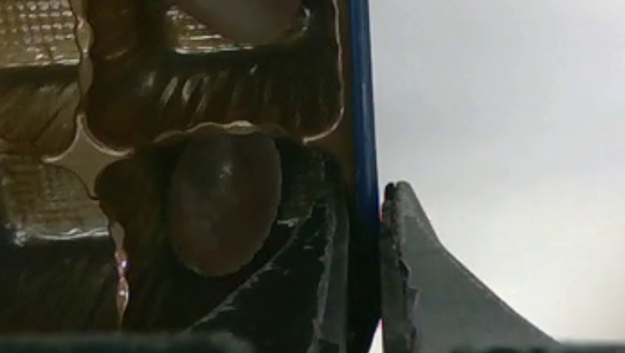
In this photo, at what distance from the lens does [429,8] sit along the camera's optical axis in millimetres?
262

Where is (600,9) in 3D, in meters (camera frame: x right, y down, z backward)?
(0.113, -0.065, -0.291)

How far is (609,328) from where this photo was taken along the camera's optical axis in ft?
1.16

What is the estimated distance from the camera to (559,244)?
1.063 ft

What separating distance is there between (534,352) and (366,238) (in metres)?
0.08

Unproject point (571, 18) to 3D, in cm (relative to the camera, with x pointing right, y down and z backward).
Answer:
(10.0, -6.0, -28.8)

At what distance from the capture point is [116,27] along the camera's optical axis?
155 millimetres

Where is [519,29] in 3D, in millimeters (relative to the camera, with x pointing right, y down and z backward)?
(77, -54, -280)

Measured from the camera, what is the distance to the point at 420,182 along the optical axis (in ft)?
0.94

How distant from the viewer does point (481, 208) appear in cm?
30.1

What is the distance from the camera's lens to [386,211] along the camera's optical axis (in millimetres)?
122

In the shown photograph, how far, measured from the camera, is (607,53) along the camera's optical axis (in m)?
0.30

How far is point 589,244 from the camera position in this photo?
0.33 m

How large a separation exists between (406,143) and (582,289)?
12.2 cm
